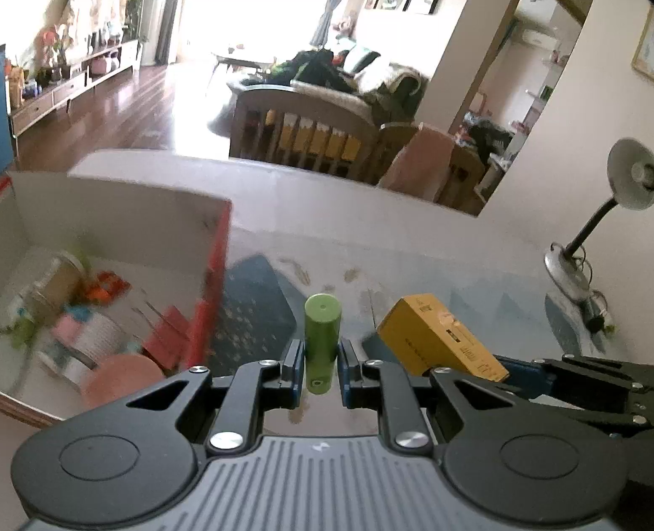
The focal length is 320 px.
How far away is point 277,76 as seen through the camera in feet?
5.926

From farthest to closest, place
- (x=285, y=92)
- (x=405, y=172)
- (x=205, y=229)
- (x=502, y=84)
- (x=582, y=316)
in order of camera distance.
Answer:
(x=502, y=84) → (x=405, y=172) → (x=285, y=92) → (x=582, y=316) → (x=205, y=229)

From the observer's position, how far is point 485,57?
156.1 cm

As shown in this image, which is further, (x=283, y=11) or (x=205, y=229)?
(x=283, y=11)

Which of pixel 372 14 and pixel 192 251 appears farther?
pixel 372 14

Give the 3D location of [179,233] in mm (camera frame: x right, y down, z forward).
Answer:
(-143, -31, 283)

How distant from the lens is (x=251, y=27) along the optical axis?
3.372 metres

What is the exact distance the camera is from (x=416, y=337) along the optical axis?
0.157 metres

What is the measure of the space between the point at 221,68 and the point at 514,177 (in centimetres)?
312.4

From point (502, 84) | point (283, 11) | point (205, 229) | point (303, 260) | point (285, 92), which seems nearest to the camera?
point (205, 229)

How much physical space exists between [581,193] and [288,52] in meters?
3.783

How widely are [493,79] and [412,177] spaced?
4671 millimetres

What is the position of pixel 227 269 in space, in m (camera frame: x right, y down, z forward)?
(-0.113, 0.004, 0.347)

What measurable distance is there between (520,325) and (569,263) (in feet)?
1.228

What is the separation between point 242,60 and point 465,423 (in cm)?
323.9

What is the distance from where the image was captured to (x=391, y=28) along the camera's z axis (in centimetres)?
232.9

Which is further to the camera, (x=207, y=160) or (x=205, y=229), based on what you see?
(x=207, y=160)

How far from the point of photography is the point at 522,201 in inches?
40.83

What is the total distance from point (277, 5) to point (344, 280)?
4.614 metres

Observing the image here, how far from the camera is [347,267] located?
410 millimetres

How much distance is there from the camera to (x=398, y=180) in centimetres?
104.3

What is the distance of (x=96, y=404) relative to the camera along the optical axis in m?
0.171

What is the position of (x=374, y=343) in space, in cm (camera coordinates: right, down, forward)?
(5.2, 8.6, 33.8)
